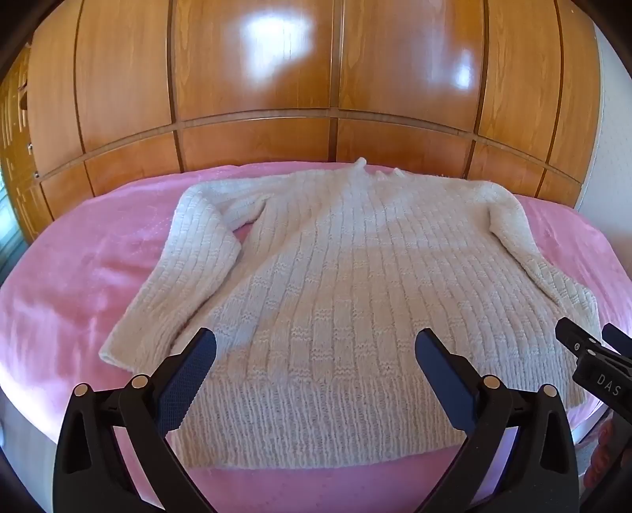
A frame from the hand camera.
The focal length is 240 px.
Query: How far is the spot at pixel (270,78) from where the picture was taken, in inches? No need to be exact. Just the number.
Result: 15
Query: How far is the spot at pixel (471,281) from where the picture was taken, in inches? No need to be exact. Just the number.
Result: 10
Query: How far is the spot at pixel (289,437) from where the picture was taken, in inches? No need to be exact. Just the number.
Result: 5
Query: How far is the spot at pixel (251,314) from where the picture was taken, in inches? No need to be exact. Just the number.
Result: 8
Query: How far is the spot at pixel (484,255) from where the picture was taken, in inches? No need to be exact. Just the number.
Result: 11
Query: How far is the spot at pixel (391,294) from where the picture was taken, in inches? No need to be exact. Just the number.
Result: 9
